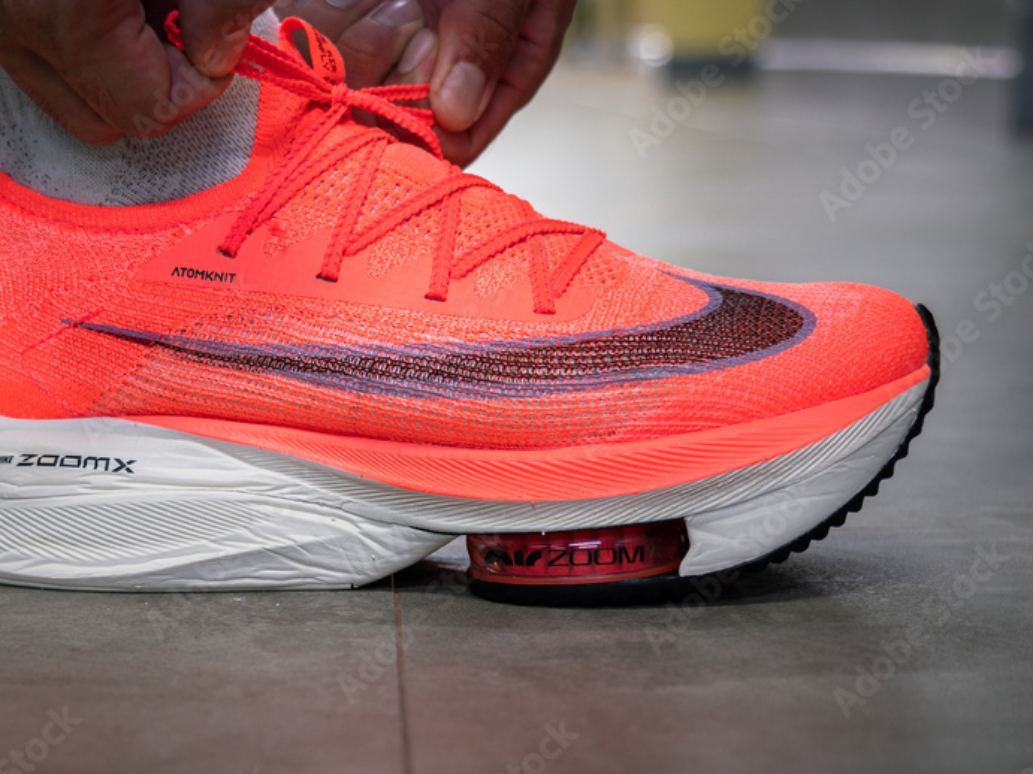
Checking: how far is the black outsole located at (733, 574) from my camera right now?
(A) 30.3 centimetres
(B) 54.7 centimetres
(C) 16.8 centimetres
(B)
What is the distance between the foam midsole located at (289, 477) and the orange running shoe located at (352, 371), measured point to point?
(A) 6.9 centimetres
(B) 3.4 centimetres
(B)
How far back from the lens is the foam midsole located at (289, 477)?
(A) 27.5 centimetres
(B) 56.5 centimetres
(B)
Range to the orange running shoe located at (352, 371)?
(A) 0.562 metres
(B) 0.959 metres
(A)
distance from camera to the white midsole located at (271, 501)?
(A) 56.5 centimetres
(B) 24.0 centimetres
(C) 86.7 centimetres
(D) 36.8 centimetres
(A)
